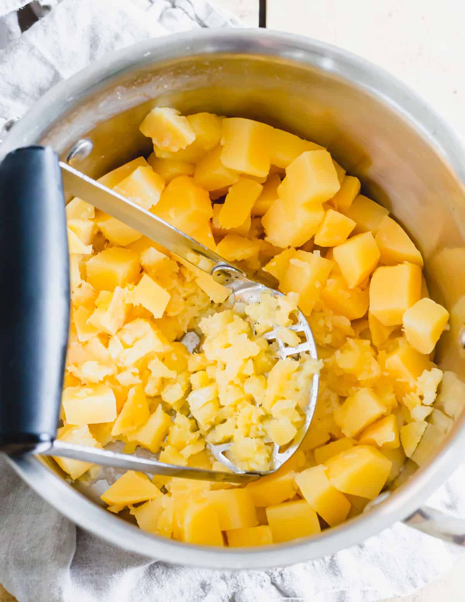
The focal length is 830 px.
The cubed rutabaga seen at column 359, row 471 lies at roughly 13.2 inches from the camera.
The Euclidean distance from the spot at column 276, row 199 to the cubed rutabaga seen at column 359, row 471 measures 5.0 inches.
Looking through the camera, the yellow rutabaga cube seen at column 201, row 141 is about 14.3 inches away.
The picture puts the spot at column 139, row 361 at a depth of 14.6 inches.
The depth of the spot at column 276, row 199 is 14.8 inches.
